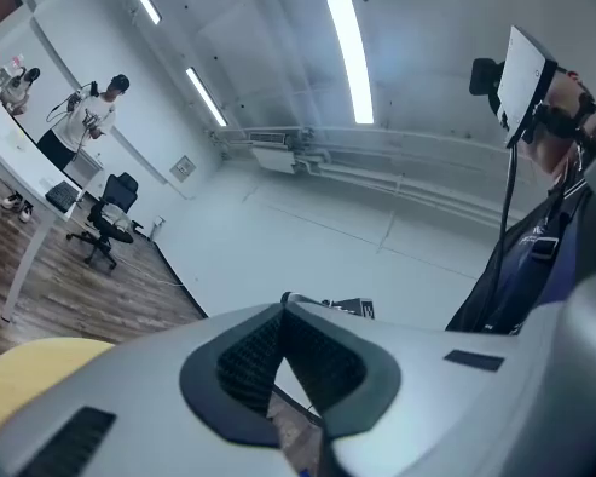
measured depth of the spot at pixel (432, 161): 2.2 m.
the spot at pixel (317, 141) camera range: 3.0 m.
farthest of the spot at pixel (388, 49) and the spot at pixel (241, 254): The spot at pixel (241, 254).
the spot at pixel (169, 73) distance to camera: 2.6 m.
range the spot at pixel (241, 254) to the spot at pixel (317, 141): 2.5 m.
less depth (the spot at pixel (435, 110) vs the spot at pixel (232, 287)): The spot at pixel (435, 110).
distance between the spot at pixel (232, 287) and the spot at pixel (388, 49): 4.1 m.
